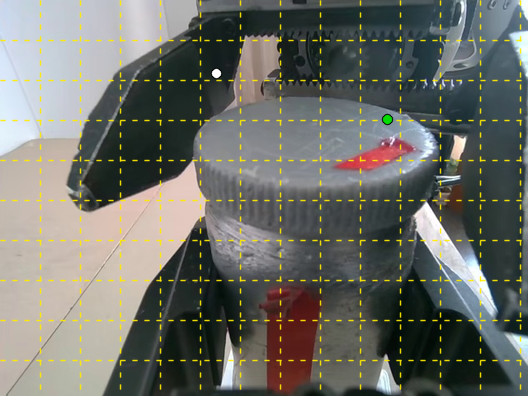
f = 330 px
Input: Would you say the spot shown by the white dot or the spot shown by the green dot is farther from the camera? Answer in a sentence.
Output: Of the two, the spot shown by the white dot and the spot shown by the green dot, the farther is the spot shown by the white dot.
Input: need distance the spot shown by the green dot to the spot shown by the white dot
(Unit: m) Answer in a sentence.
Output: The distance of the spot shown by the green dot from the spot shown by the white dot is about 0.056 m.
